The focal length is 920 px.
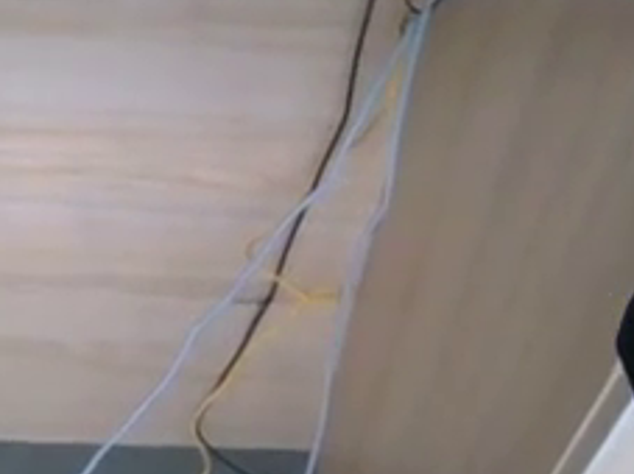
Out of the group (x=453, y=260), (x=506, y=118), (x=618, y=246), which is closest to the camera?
(x=618, y=246)

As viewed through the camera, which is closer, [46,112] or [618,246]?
[618,246]

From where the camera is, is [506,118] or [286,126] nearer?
[506,118]

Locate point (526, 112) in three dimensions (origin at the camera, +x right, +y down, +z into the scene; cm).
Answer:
(13.5, -7.9, 65.1)

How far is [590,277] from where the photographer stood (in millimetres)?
543

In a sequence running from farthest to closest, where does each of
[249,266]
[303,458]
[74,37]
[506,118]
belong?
1. [303,458]
2. [249,266]
3. [74,37]
4. [506,118]

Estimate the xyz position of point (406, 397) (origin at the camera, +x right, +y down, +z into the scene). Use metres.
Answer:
(0.082, 0.149, 0.872)

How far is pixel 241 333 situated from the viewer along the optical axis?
114.3cm

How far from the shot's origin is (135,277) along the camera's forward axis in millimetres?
1072

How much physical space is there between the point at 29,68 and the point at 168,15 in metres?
0.145

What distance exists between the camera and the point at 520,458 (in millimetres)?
611

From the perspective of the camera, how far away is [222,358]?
1.168 m

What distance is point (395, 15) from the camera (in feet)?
2.837

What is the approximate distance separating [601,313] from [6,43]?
60.4 cm

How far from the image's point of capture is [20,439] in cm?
126.3

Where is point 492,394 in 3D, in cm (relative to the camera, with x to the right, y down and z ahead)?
(12.2, 11.2, 66.7)

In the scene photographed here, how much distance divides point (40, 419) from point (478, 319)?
0.748m

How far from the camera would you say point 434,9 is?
84.9cm

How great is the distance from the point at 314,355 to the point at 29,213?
0.391 m

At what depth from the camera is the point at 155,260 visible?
1.058m

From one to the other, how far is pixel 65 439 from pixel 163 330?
0.269 meters

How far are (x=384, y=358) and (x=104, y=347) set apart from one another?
0.380m

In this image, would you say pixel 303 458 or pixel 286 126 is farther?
pixel 303 458
